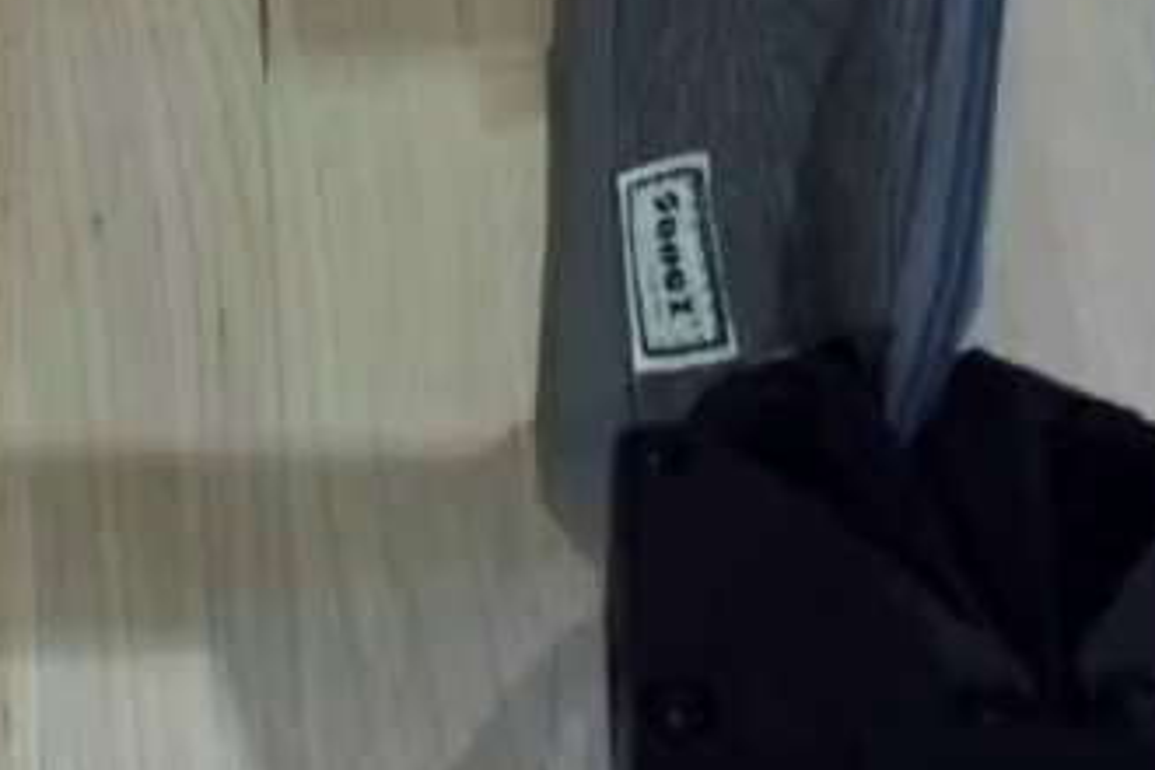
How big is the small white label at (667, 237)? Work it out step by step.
Real span ≈ 3.7 cm
Edge pixels: (656, 163), (687, 367)
Apparent span = √((687 - 656)² + (367 - 163)²) = 206 px
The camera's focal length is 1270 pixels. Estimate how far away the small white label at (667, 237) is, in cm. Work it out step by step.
Distance = focal length · real span / apparent span = 1270 · 3.7 / 206 = 22.8 cm
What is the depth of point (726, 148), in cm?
22.2
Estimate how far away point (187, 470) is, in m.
0.239
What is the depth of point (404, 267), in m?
0.259
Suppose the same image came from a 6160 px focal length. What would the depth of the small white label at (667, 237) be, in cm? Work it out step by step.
Distance = focal length · real span / apparent span = 6160 · 3.7 / 206 = 110.6 cm
